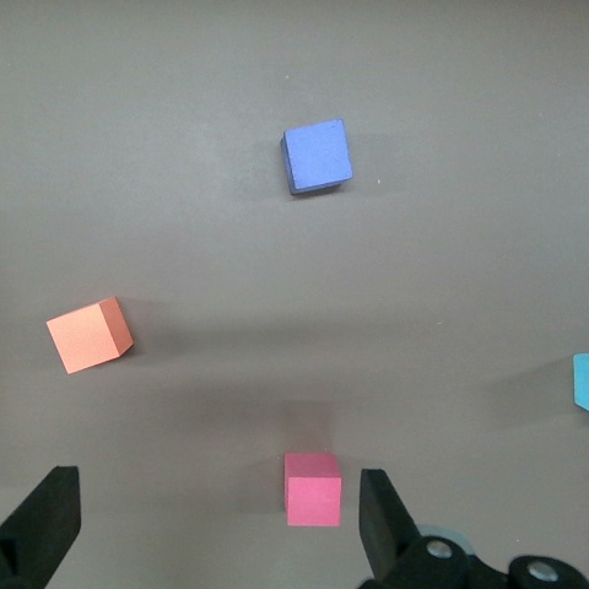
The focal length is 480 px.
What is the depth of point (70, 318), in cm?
49.1
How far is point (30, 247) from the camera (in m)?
0.539
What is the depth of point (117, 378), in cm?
56.3
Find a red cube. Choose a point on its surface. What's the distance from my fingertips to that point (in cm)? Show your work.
Where the fingertips would meet: at (221, 479), depth ≈ 16.4 cm
Red cube: at (312, 487), depth ≈ 52.0 cm
Ahead = object depth - fingertip depth = 52.0 - 16.4 = 35.6 cm
Right of the fingertips ≈ 7.7 cm
Down from the fingertips ≈ 14.4 cm
Total distance = sqrt(ahead^2 + right^2 + down^2) = sqrt(35.6^2 + 7.7^2 + 14.4^2) = 39.2 cm
